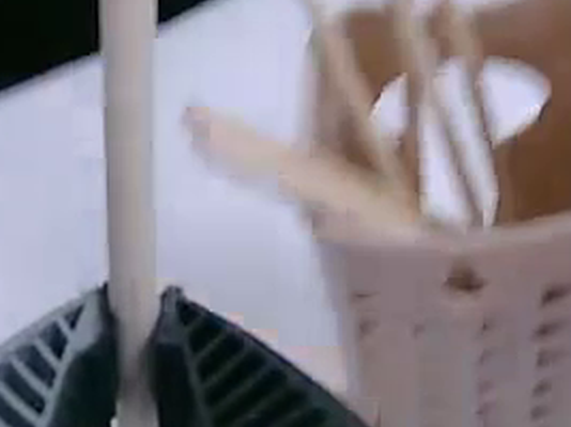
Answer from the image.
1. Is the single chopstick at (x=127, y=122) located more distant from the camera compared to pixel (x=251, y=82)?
no
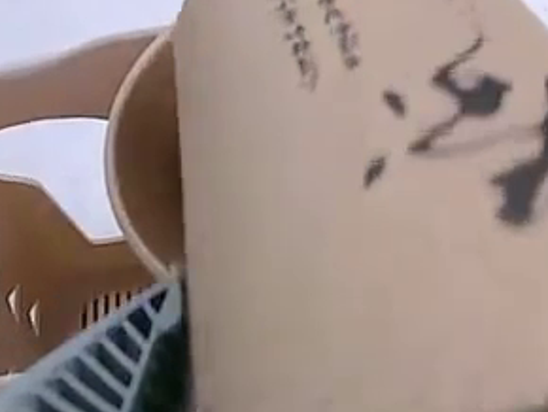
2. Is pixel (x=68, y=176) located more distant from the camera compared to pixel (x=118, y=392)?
yes
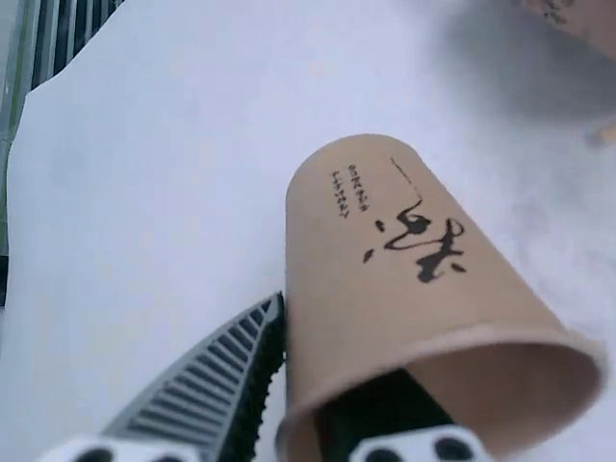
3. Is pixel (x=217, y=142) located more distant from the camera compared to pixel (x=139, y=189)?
no
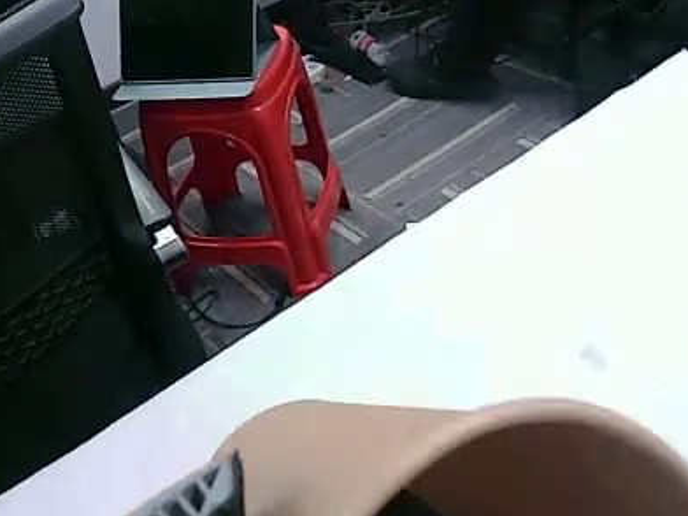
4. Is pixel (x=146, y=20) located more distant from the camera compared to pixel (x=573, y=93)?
no
